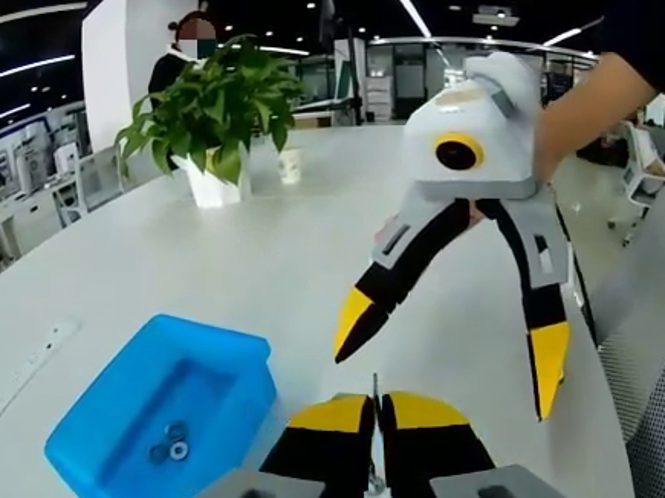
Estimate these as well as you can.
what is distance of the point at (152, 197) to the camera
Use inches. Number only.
33.1

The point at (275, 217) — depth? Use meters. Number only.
0.563

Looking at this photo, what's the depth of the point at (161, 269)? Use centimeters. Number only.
43.6

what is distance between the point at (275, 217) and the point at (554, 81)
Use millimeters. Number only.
6156

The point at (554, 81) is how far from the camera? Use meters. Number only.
4.197

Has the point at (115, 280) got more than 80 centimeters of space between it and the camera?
No.

